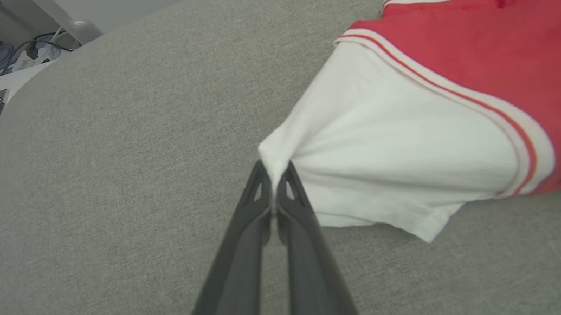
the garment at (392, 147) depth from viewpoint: 0.13 meters
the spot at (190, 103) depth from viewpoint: 0.22 meters
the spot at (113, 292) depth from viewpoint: 0.18 meters
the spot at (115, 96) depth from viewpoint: 0.24 meters
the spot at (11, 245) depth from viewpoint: 0.21 meters
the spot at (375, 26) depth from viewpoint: 0.17 meters
